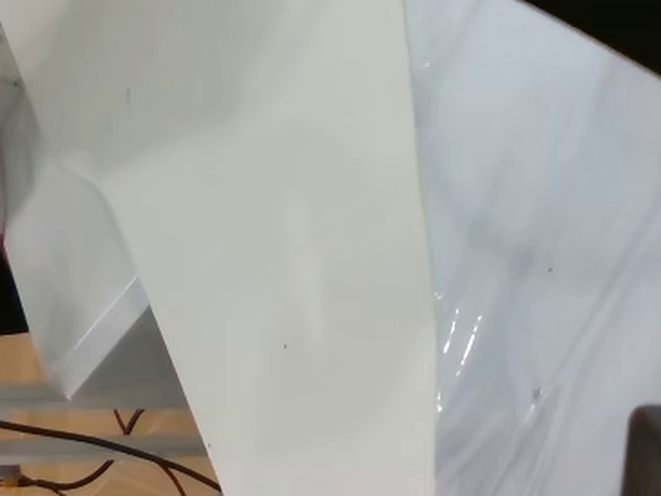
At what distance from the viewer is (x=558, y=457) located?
0.986 feet

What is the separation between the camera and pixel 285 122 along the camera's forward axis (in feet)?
1.280

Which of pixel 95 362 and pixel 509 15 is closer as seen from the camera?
pixel 509 15

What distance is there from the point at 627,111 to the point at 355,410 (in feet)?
0.422

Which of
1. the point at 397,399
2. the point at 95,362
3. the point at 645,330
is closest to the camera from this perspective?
the point at 645,330

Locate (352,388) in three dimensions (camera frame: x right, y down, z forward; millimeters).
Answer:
(7, 45, 357)

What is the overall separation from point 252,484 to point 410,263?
0.104 metres

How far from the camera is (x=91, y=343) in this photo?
1.051 metres

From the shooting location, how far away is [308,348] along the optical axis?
14.69 inches

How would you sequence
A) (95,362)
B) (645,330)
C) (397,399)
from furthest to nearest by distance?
(95,362) > (397,399) > (645,330)

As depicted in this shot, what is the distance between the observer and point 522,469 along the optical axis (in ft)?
1.012

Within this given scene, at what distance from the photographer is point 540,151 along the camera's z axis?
31.2cm

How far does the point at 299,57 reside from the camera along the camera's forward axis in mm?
387

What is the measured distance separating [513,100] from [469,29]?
0.030m

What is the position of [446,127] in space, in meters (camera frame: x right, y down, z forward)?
(0.036, -0.037, 0.338)

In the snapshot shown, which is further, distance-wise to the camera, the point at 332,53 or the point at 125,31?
the point at 125,31

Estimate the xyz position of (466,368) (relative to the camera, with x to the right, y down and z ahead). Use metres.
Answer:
(0.039, 0.035, 0.325)

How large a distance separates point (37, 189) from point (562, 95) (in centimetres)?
88.1

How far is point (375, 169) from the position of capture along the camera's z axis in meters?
0.357

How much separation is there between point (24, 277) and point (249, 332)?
2.536 ft

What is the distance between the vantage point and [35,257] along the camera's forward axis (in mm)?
1105

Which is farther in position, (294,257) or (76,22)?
(76,22)

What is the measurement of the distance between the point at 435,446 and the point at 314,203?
9.4cm
